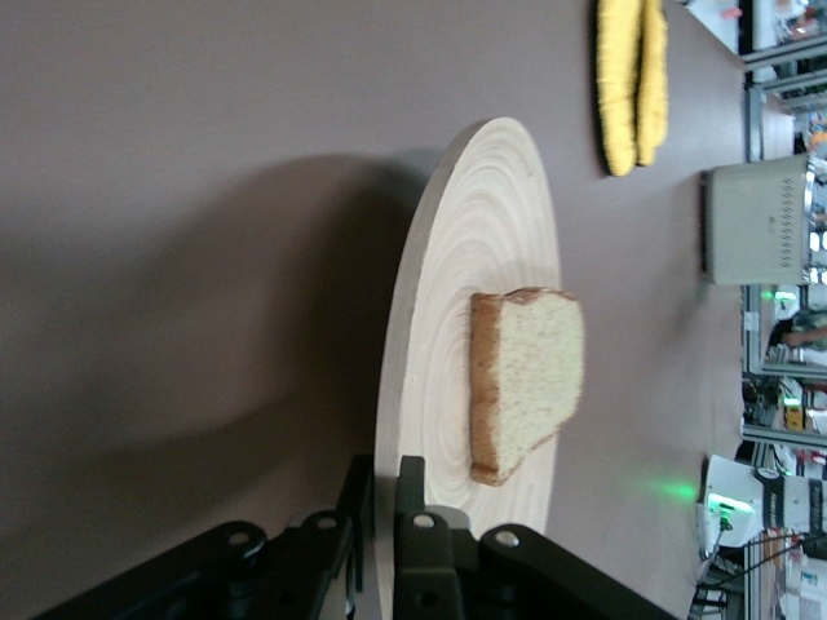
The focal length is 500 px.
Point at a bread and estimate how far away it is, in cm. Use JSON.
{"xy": [530, 380], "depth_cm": 28.4}
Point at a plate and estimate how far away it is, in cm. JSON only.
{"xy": [465, 310], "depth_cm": 24.9}
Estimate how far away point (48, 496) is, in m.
0.162
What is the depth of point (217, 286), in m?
0.206
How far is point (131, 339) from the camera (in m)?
0.180
